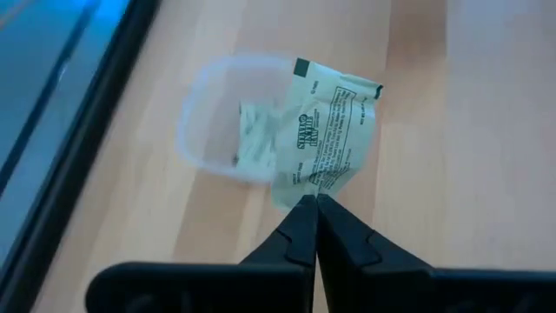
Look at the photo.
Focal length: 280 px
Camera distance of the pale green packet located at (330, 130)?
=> ~107 millimetres
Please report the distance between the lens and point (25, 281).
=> ~201 millimetres
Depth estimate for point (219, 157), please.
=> ~227 millimetres
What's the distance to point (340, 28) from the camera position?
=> ~258 millimetres
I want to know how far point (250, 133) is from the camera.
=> ~227 millimetres
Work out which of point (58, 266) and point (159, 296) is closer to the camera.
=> point (159, 296)
